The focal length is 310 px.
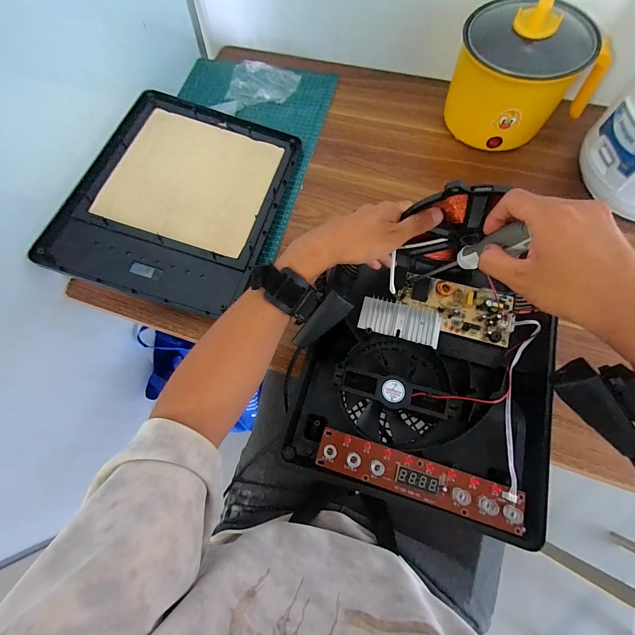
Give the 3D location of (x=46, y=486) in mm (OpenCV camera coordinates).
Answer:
(-517, 323, 592)

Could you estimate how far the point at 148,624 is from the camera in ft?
0.60

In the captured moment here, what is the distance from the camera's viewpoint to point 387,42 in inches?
23.06

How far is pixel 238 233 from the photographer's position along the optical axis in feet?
1.51

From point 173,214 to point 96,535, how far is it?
396 millimetres

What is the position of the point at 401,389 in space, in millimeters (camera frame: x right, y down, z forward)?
(96, 82, 355)

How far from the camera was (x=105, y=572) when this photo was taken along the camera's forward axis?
182 mm

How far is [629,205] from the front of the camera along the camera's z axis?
0.43 meters

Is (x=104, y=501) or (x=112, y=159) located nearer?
(x=104, y=501)

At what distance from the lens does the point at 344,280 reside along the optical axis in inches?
16.82

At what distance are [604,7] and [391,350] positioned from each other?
56.8 centimetres

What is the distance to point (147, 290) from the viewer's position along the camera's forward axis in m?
0.43

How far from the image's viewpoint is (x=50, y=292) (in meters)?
0.46

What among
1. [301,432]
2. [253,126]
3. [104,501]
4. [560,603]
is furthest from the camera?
[560,603]

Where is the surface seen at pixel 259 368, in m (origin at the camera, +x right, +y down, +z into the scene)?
(-0.057, 0.050, 0.305)

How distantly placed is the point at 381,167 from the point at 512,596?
4.009 feet

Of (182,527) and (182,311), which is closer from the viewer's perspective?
(182,527)

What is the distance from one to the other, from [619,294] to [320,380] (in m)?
0.28

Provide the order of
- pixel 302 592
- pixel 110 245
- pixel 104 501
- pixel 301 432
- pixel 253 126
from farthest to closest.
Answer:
pixel 253 126, pixel 110 245, pixel 301 432, pixel 302 592, pixel 104 501

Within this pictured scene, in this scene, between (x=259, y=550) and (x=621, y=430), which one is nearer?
(x=621, y=430)

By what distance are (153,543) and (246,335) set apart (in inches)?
6.24

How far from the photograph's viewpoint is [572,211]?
0.21m

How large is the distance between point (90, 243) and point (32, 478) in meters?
0.46
